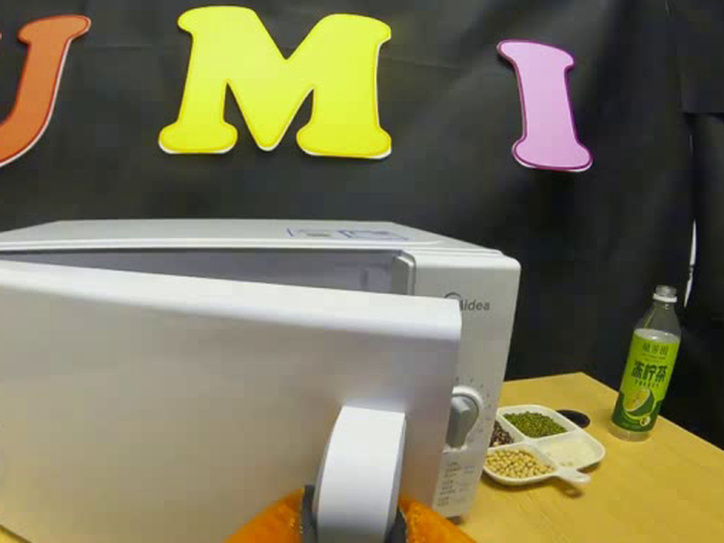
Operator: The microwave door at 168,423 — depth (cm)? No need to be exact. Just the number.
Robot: 15
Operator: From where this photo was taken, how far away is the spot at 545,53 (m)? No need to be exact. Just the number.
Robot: 0.71
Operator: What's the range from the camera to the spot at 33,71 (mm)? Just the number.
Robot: 492
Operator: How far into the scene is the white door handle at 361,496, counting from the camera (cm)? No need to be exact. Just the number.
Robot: 11
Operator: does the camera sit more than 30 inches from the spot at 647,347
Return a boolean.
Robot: False
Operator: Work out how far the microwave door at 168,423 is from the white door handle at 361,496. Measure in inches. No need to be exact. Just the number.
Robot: 3
